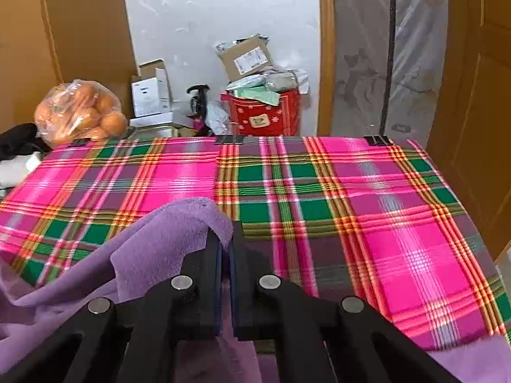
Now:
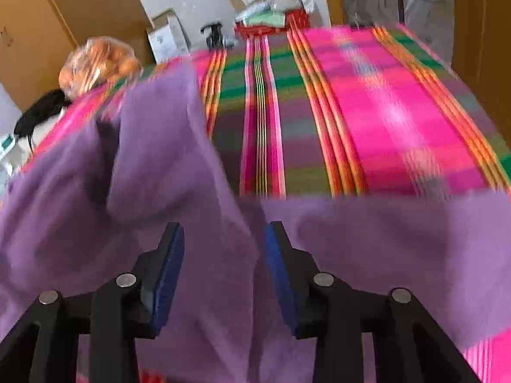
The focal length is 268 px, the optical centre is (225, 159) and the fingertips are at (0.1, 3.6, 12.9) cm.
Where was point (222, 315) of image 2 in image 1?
out of view
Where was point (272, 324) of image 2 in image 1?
out of view
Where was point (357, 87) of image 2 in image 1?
[383, 224]
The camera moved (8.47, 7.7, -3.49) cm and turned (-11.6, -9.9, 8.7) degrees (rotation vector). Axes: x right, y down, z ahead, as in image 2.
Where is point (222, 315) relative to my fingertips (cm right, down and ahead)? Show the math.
Match in image 1: out of view, so can't triangulate
Estimated depth ≈ 14.5 cm
Right of the camera ≈ -0.2 cm
Down from the camera ≈ 9.7 cm
Offset = (right, down, depth) - fingertips = (-0.2, 9.7, 14.5) - (0.1, 3.6, 12.9) = (-0.3, 6.1, 1.6) cm
Between the fingers? no
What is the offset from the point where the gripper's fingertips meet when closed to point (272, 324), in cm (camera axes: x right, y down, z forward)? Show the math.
Match in image 1: out of view, so can't triangulate
Estimated depth ≈ 13.5 cm
Right of the camera ≈ 2.8 cm
Down from the camera ≈ 9.8 cm
Offset = (right, down, depth) - fingertips = (2.8, 9.8, 13.5) - (0.1, 3.6, 12.9) = (2.7, 6.2, 0.6) cm
Between the fingers? no
